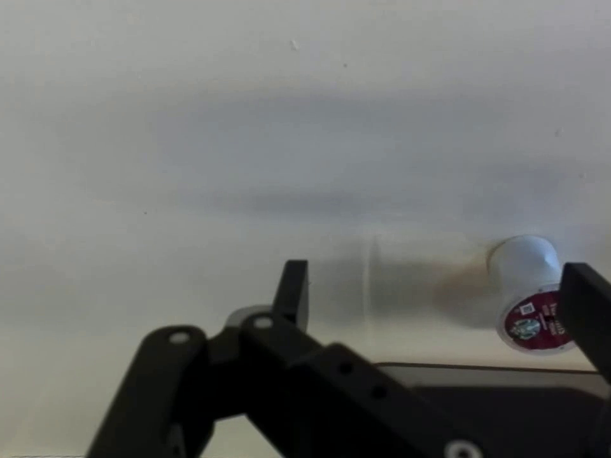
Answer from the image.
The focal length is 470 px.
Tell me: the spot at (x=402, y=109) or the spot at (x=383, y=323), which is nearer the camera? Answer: the spot at (x=402, y=109)
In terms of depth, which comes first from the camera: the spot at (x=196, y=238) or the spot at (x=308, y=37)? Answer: the spot at (x=308, y=37)
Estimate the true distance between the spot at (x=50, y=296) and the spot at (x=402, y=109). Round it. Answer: 0.23 m
